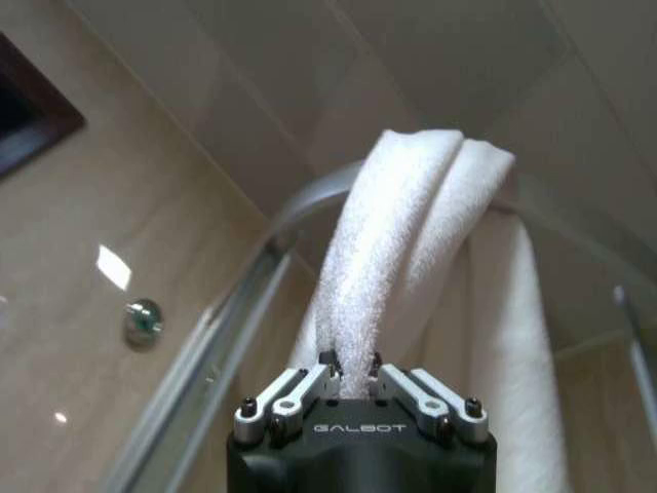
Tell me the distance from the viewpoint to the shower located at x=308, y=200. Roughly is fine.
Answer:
0.60 meters
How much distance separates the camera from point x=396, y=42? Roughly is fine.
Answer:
0.75 meters
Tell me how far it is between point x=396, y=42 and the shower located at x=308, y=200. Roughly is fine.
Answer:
0.37 meters
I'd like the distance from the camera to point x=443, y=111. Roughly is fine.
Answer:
0.79 meters
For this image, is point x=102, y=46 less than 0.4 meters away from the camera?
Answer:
No
